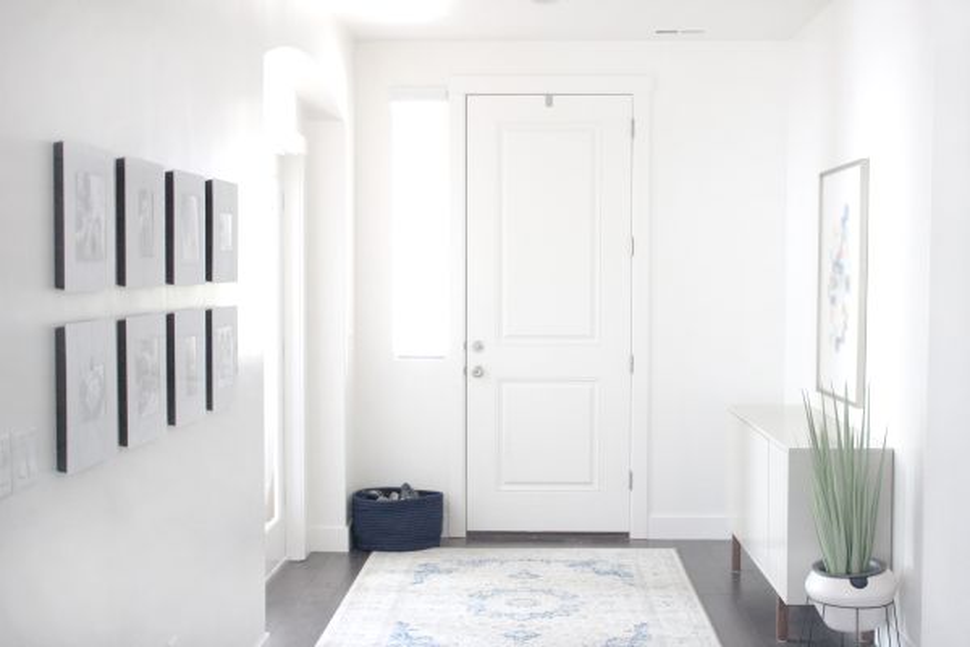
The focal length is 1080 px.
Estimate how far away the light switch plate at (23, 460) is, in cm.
187.9
